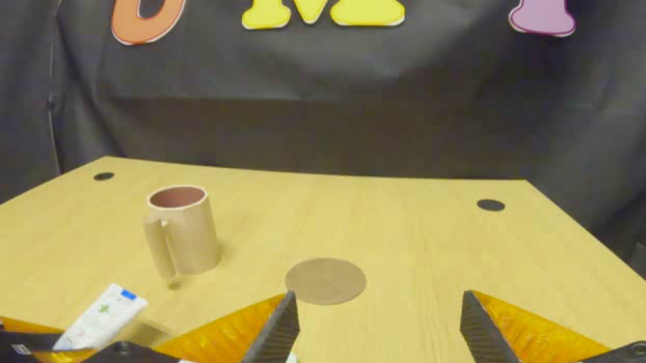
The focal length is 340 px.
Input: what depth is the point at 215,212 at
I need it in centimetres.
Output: approx. 57.3 cm
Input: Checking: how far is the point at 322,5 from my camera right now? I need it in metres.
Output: approx. 0.625 m
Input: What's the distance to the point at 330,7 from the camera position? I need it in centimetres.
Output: approx. 62.2 cm
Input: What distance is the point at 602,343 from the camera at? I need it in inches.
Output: approx. 8.4 in
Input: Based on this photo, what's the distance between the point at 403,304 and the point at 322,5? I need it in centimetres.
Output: approx. 65.8 cm
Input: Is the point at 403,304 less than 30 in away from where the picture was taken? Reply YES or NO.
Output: YES
